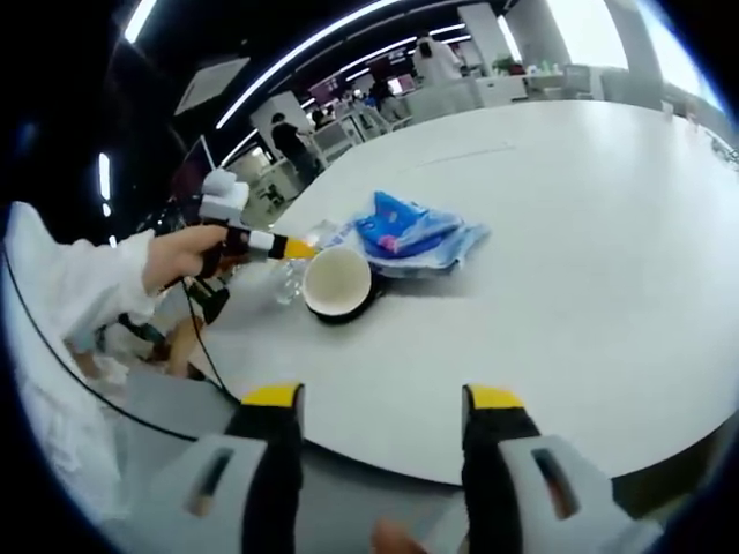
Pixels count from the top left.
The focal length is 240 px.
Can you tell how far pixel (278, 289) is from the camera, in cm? 41.5 cm
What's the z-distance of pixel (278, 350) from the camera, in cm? 30.2 cm
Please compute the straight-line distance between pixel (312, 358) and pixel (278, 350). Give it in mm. 69 mm
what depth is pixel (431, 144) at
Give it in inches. 24.7 in
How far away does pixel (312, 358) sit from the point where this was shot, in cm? 26.6 cm
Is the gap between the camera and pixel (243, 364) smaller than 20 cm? No
